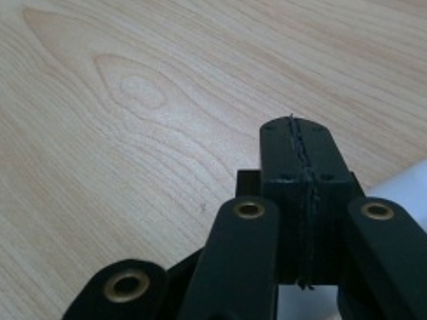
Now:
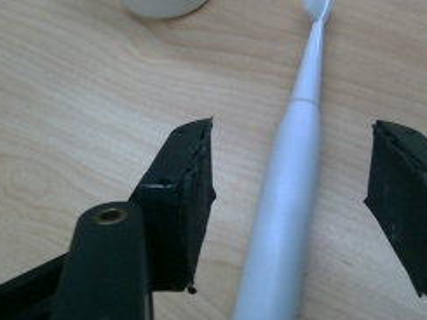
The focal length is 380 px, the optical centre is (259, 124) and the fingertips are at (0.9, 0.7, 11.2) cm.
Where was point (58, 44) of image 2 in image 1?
out of view
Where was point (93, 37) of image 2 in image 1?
out of view
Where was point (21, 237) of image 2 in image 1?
[125, 150]
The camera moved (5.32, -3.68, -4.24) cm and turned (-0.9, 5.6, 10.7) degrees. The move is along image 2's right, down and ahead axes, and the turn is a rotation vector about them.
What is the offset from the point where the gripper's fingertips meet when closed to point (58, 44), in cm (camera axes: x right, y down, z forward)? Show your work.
Match in image 1: out of view, so can't triangulate
Depth by eye ~ 24.2 cm
Right of the camera = (x - centre x) * depth / focal length = (58 - 259) * 24.2 / 380 = -12.8 cm
Down from the camera = (y - centre y) * depth / focal length = (44 - 124) * 24.2 / 380 = -5.1 cm
Offset = (right, down, depth) - fingertips = (-12.8, -5.1, 24.2) - (0.9, 0.7, 11.2) = (-13.7, -5.8, 13.0) cm
If I closed now, would that point be between the fingertips? no
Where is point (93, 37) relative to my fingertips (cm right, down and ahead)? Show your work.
Match in image 1: out of view, so can't triangulate
Depth by eye ~ 24.2 cm
Right of the camera = (x - centre x) * depth / focal length = (93 - 259) * 24.2 / 380 = -10.6 cm
Down from the camera = (y - centre y) * depth / focal length = (37 - 124) * 24.2 / 380 = -5.5 cm
Offset = (right, down, depth) - fingertips = (-10.6, -5.5, 24.2) - (0.9, 0.7, 11.2) = (-11.5, -6.2, 13.0) cm
If I closed now, would that point be between the fingertips? no
